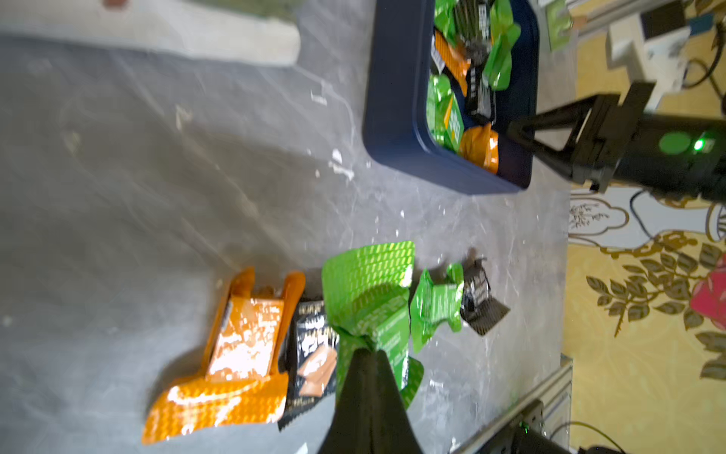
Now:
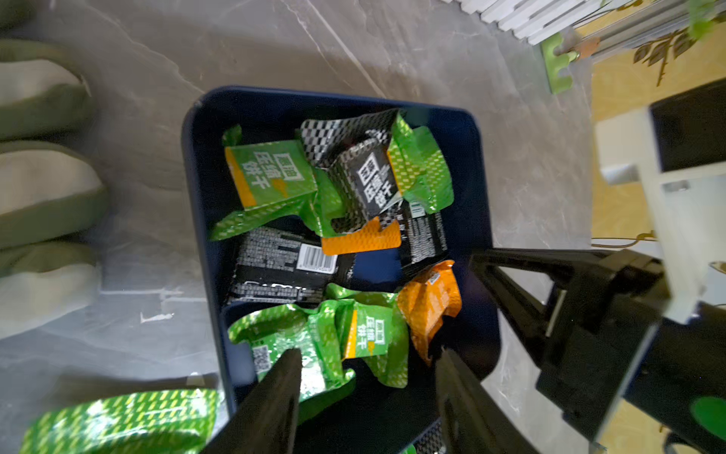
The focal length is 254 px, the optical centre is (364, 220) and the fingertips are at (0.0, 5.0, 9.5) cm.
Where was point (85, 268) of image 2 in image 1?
[297, 33]
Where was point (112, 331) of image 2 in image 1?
[296, 95]
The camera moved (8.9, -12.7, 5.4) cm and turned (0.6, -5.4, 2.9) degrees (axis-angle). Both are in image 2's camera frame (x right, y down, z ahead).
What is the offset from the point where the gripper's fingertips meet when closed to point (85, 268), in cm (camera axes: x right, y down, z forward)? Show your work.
In image 1: (297, 33)
Lens distortion: small
With the camera's turn undone = (297, 33) rotated by (-0.6, 5.4, -2.9) degrees = (313, 44)
Parallax in x = 313 − 85 = 228 px
Pixels from centre = 313 − 364 = -51 px
Depth = (focal length × move right − pixels from centre × move ahead) / parallax = (254 × 8.9 − (-51) × 5.4) / 228 = (2260.6 − (-275.4)) / 228 = 2536 / 228 = 11.1 cm
Right of the camera = (x − centre x) × depth / focal length = (85 − 364) × 11.1 / 254 = -12.2 cm
Down from the camera = (y − centre y) × depth / focal length = (268 − 220) × 11.1 / 254 = 2.1 cm
From the fingertips = (right, down, depth) − fingertips = (-12.2, 2.1, 11.1) − (0.0, 5.0, 9.5) = (-12.2, -2.9, 1.6) cm
Between the fingers? no
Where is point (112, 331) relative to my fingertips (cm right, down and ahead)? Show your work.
In image 1: (296, 95)
Lens distortion: small
With the camera's turn undone = (296, 95) rotated by (-0.6, 5.4, -2.9) degrees = (315, 104)
Parallax in y = 104 − 331 = -227 px
Pixels from centre = 104 − 220 = -116 px
Depth = (focal length × move down − pixels from centre × move ahead) / parallax = (254 × (-12.7) − (-116) × 5.4) / (-227) = (-3225.8 − (-626.4)) / (-227) = -2599.4 / (-227) = 11.5 cm
Right of the camera ≈ -11.5 cm
Down from the camera ≈ 4.7 cm
From the fingertips = (right, down, depth) − fingertips = (-11.5, 4.7, 11.5) − (0.0, 5.0, 9.5) = (-11.5, -0.3, 2.0) cm
Between the fingers? no
